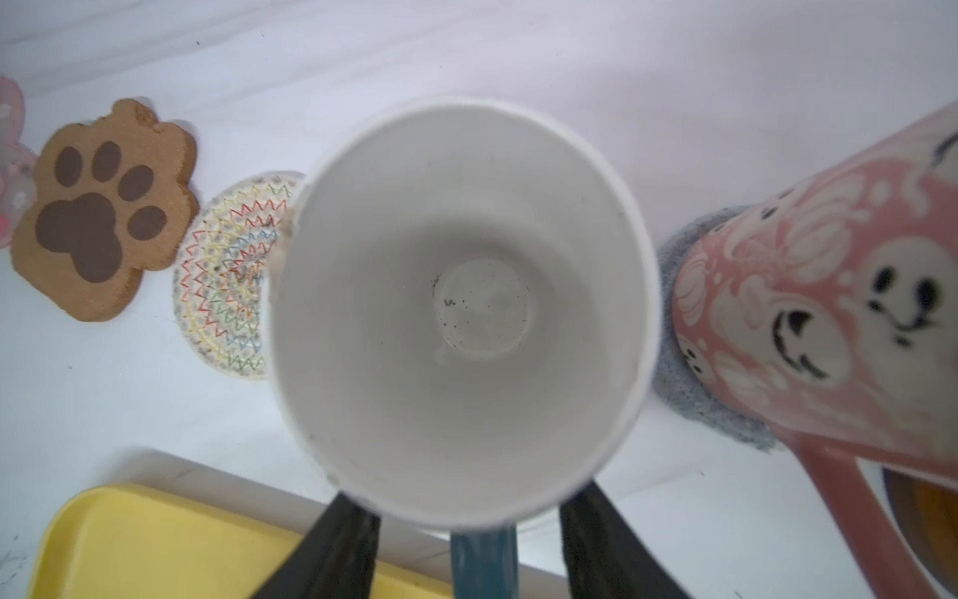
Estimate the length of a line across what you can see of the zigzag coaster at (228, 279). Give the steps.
Actual span ≈ 10.0 cm
Edge pixels: (211, 365), (246, 179)
Span in pixels = sqrt((246 - 211)^2 + (365 - 179)^2) = 189 px
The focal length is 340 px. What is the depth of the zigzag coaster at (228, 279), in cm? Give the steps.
Depth = focal length * actual span / span in pixels = 340 * 10.0 / 189 = 18.0 cm
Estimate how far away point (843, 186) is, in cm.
8.0
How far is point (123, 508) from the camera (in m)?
0.177
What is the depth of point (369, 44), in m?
0.203
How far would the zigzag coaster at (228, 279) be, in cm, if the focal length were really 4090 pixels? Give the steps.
Depth = focal length * actual span / span in pixels = 4090 * 10.0 / 189 = 216.4 cm
